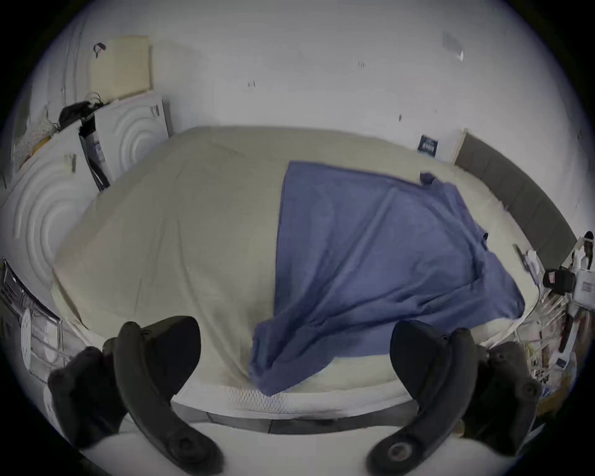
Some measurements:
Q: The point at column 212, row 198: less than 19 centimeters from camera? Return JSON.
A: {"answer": false}
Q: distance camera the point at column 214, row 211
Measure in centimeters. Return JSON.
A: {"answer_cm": 32.9}
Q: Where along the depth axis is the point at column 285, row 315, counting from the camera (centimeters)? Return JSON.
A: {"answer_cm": 20.5}
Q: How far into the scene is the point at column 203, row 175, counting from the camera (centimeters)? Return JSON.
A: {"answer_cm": 42.8}
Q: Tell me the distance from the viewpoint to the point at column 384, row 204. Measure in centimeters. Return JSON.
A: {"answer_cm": 38.7}
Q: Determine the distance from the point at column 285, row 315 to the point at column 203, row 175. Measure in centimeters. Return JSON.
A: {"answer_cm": 43.1}
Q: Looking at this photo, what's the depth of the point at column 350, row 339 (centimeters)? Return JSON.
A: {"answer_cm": 19.1}
